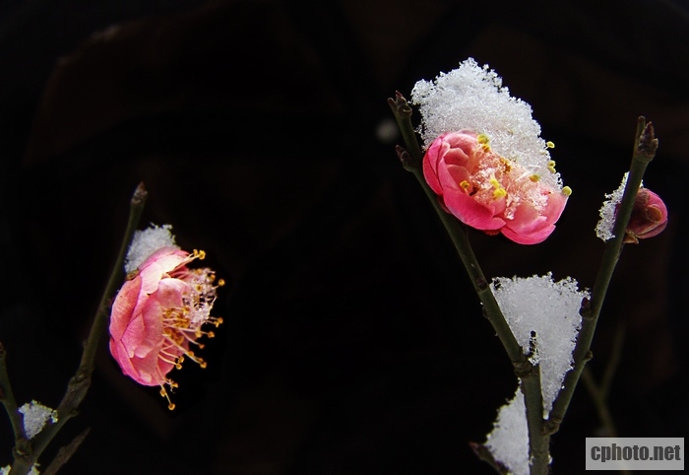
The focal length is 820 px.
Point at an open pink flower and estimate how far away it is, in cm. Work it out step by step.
Position in the image: (161, 317)
Edge pixels: (136, 380), (187, 252)
Size in the image = sqrt((187 - 136)^2 + (380 - 252)^2) = 138 px
True size: about 2.4 cm
Distance from the camera = focal length * true size / size in the image = 820 * 2.4 / 138 = 14.3 cm
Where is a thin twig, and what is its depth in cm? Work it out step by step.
Position in the image: (605, 270)
Edge pixels: (552, 433), (650, 122)
Size in the image = sqrt((650 - 552)^2 + (433 - 122)^2) = 326 px
True size: about 4.7 cm
Distance from the camera = focal length * true size / size in the image = 820 * 4.7 / 326 = 11.8 cm
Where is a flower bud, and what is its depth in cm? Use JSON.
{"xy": [646, 217], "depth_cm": 12.3}
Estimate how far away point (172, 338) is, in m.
0.15
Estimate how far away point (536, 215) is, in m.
0.13
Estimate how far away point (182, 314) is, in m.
0.15
